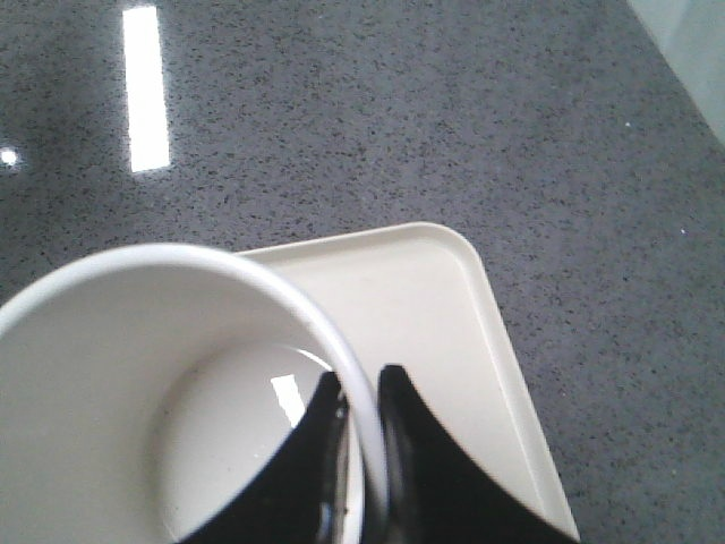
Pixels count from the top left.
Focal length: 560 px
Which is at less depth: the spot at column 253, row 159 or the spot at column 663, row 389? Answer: spot at column 663, row 389
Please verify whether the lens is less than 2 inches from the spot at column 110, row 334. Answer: no
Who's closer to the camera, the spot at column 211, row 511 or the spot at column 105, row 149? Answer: spot at column 211, row 511
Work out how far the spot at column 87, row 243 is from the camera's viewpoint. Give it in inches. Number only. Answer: 13.7
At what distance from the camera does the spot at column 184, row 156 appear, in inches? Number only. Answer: 14.9
